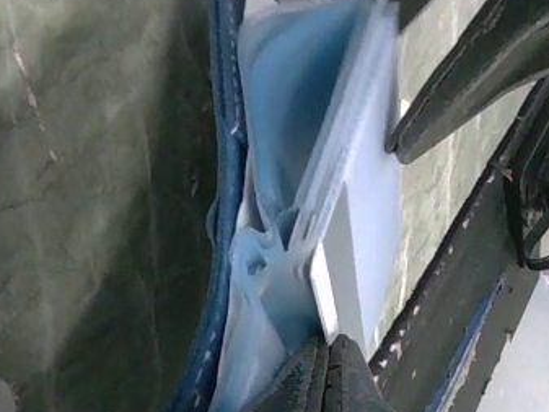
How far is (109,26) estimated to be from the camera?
145mm

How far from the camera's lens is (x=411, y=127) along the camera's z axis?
5.80 inches

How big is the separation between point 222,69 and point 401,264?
0.157 meters

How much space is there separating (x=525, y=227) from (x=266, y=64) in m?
0.291

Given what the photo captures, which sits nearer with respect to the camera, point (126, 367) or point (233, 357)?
point (233, 357)

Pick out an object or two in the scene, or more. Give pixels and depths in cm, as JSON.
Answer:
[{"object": "navy blue leather bifold wallet", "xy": [235, 165], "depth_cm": 12.5}]

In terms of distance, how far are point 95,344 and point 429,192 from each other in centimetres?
17.5

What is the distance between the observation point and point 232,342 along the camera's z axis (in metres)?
0.114

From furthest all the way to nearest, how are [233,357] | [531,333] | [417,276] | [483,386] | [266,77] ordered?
1. [531,333]
2. [483,386]
3. [417,276]
4. [266,77]
5. [233,357]

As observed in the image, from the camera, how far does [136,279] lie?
0.516ft

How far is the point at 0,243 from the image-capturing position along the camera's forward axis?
13.0 centimetres

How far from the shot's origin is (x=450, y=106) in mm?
143

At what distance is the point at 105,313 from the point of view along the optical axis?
0.494 ft

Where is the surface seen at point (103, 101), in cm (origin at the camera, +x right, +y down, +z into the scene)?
(-3.3, -2.0, 14.5)

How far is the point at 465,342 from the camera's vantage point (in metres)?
0.344

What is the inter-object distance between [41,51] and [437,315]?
226 millimetres

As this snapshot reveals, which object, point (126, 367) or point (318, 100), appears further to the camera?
point (126, 367)

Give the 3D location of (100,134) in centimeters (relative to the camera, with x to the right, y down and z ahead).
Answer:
(-3.4, -1.4, 14.5)
